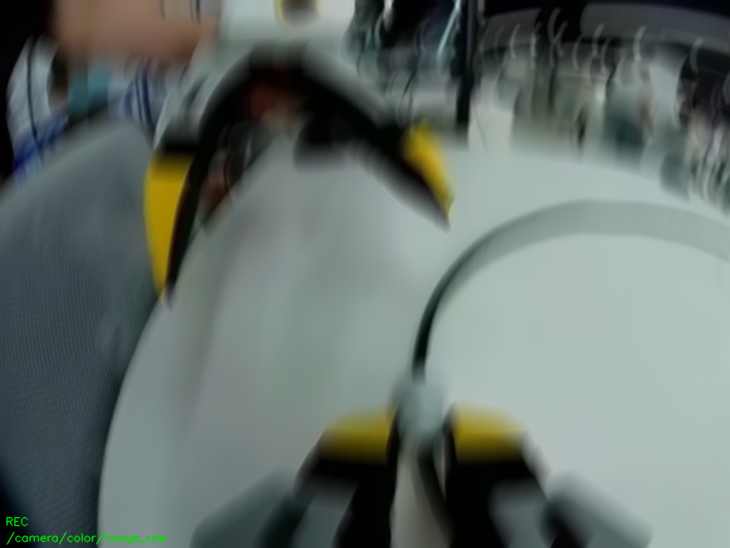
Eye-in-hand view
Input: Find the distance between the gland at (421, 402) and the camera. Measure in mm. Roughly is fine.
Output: 109
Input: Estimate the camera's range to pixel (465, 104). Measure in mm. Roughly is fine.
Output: 626
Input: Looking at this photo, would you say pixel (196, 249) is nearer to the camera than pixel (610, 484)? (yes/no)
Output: No.
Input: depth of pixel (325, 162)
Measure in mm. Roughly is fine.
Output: 431
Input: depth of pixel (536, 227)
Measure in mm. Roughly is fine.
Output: 245
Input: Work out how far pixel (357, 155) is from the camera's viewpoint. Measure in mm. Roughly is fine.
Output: 450
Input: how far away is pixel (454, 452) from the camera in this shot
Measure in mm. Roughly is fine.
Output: 77
